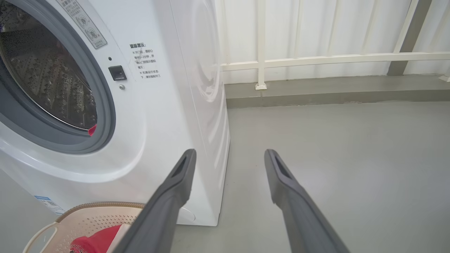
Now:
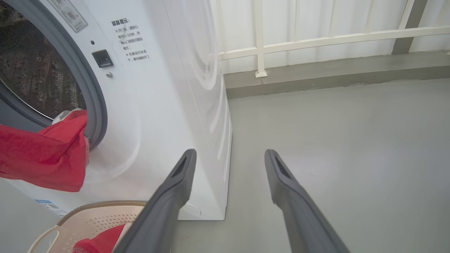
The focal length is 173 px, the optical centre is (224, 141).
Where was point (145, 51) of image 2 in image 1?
[156, 71]
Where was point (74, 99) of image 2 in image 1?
[81, 101]
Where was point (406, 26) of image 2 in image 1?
[400, 50]
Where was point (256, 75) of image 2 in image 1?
[256, 87]
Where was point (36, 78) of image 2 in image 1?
[46, 79]
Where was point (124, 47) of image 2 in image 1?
[139, 67]
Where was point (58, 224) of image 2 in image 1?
[57, 221]
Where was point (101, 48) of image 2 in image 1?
[117, 64]
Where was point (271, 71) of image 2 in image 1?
[271, 84]
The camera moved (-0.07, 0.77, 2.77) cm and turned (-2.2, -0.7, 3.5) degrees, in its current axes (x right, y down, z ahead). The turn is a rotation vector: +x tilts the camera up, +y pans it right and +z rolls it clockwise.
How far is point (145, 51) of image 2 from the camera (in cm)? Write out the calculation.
Same point in image 1: (156, 71)
Lens distortion: small
Corrected for the turn = (156, 71) rotated by (2.2, 0.7, -3.5) degrees = (153, 68)
Parallax in y = 68 - 51 = 17 px
Pixels from centre = 68 - 141 = -73 px
Depth = (focal length * move down - pixels from centre * move ahead) / parallax = (173 * 0.77 - (-73) * 2.77) / 17 = (133.21 - (-202.21)) / 17 = 335.42 / 17 = 19.7 cm
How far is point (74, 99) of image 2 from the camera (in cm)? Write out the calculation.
Same point in image 1: (81, 101)
Lens distortion: small
Corrected for the turn = (81, 101) rotated by (2.2, 0.7, -3.5) degrees = (81, 103)
Parallax in x = 81 - 74 = 7 px, too small to triangulate
Depth by eye: about 57.6 cm
